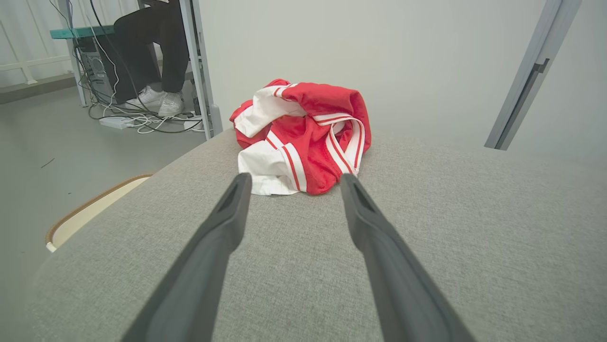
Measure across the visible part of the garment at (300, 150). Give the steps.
Actual size ≈ 13.2 cm
Opposite edges: (299, 83), (301, 191)
Size in pixels = √((301 - 299)² + (191 - 83)²) = 108 px
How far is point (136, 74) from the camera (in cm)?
161.2
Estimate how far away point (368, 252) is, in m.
0.074
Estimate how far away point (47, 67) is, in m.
1.935
